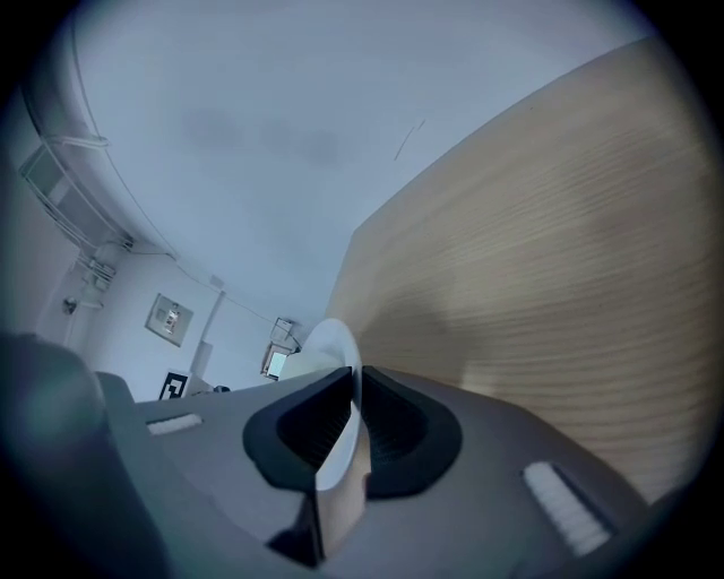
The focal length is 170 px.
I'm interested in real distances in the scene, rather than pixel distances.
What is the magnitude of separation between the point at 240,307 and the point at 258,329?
0.359 metres

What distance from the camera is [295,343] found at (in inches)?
81.40

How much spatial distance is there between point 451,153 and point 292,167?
1.035 ft

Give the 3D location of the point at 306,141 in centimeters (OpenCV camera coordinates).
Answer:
(-10.6, -27.5, 25.7)

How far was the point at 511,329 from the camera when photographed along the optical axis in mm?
83

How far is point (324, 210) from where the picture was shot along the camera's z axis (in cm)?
41.8

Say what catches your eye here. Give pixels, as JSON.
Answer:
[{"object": "thin white plate", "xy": [329, 339]}]

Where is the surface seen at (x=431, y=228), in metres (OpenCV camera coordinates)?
(0.082, -0.068, 0.187)

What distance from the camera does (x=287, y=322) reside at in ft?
6.778

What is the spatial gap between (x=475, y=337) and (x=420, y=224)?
0.159 meters

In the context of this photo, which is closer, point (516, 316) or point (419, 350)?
point (516, 316)

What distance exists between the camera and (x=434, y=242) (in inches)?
6.86

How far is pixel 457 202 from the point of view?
165mm

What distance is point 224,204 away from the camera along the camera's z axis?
18.10 inches

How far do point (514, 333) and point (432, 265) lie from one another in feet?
0.326

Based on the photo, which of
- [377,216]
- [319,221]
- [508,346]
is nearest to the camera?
[508,346]

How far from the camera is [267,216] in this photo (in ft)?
1.584

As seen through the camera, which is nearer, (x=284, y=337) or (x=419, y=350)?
(x=419, y=350)
